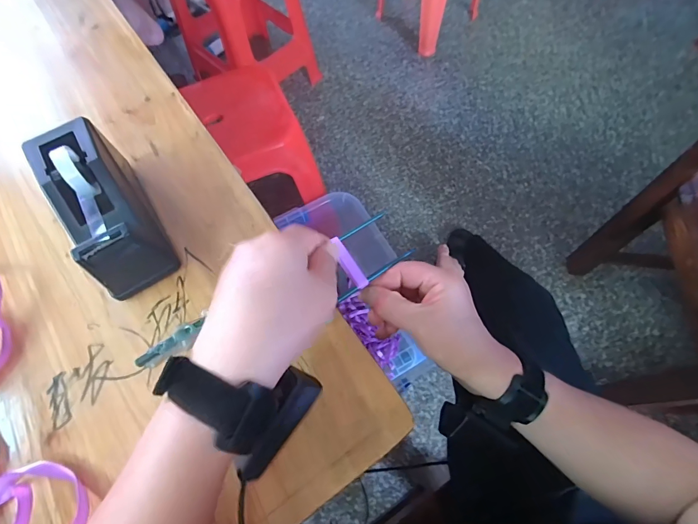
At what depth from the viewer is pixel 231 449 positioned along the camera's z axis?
18.6cm

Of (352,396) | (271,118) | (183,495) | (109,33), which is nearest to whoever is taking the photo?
(183,495)

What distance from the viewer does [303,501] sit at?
25.5 cm

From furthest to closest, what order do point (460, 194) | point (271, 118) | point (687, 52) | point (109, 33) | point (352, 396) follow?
point (687, 52)
point (460, 194)
point (271, 118)
point (109, 33)
point (352, 396)

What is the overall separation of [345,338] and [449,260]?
731 mm

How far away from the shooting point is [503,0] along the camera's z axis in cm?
159.1

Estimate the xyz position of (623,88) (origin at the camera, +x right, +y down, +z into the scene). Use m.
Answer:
(0.977, -0.618, 1.307)

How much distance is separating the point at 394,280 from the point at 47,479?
29.9 cm

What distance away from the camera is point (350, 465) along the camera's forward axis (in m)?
0.263

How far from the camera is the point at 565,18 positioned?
1501 millimetres

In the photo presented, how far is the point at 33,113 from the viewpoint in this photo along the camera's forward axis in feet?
1.410

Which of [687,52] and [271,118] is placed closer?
[271,118]

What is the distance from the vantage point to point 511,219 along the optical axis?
114.7 cm

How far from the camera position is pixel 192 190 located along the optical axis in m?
0.371

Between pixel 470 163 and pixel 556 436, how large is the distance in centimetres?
106.4

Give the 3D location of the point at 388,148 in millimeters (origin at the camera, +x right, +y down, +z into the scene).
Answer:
(139, -395, 1279)

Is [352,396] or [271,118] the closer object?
[352,396]

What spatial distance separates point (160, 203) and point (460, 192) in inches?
39.72

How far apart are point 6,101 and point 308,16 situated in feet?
4.825

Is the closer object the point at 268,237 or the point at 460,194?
the point at 268,237

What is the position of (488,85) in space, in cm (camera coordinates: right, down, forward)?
(52.0, -65.7, 136.7)

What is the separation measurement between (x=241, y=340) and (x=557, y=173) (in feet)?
4.217

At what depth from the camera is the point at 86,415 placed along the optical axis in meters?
0.285
